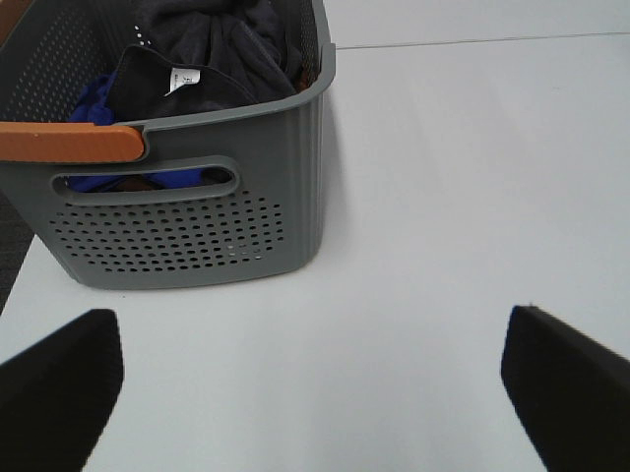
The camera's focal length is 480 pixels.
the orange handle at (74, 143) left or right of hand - left
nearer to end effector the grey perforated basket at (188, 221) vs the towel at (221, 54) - the grey perforated basket
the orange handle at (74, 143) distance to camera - 28.0 centimetres
